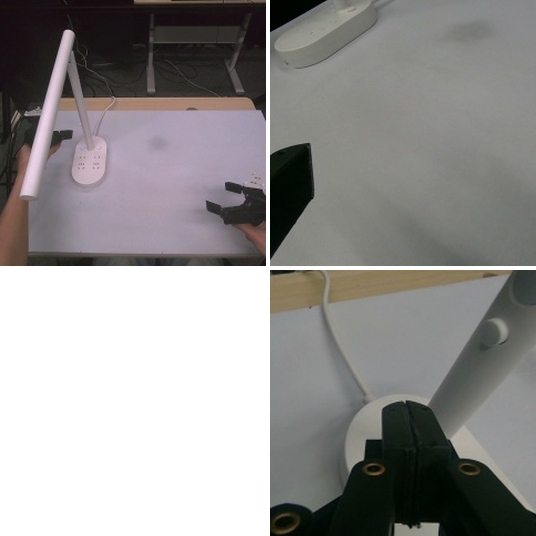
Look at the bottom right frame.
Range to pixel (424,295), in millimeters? Around 362 millimeters
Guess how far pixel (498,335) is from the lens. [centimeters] Around 9.9 centimeters
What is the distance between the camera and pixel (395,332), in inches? Around 12.1 inches
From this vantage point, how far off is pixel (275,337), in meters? Around 0.251 meters
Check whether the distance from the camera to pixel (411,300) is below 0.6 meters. Yes
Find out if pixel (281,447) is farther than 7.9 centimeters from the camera Yes
